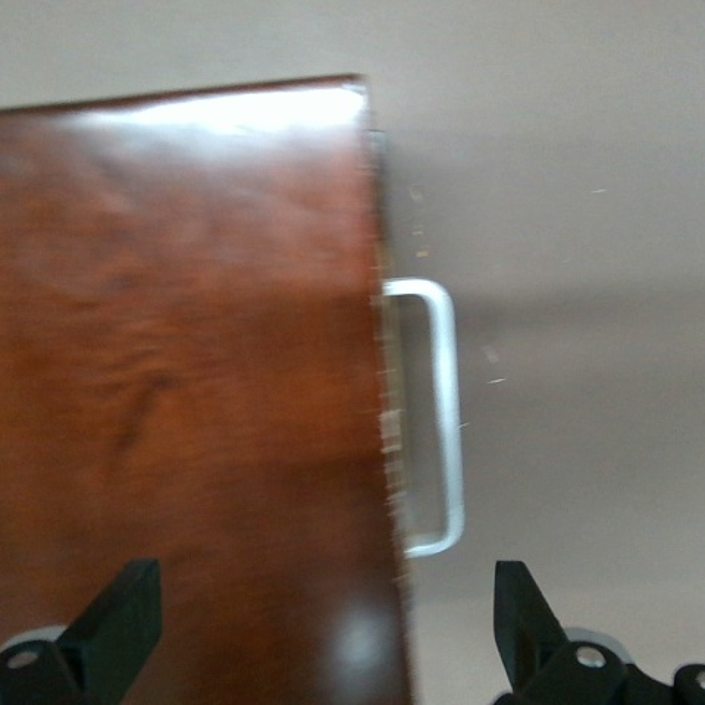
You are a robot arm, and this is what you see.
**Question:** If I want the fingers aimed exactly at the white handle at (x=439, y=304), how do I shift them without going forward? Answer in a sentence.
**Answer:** To line the gripper up with the white handle at (x=439, y=304), it should move 7.0 centimeters to the right and 8.0 centimeters up.

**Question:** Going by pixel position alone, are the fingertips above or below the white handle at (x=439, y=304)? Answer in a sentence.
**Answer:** The fingertips appear below the white handle at (x=439, y=304) in the frame.

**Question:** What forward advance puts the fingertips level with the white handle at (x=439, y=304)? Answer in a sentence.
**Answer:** Looking down the gripper's axis, the fingertips are behind the white handle at (x=439, y=304) by 29.8 centimeters.

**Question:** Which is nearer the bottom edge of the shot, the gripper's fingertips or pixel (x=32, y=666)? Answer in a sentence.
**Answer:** Pixel (x=32, y=666) is nearer the bottom of the shot than the gripper's fingertips.

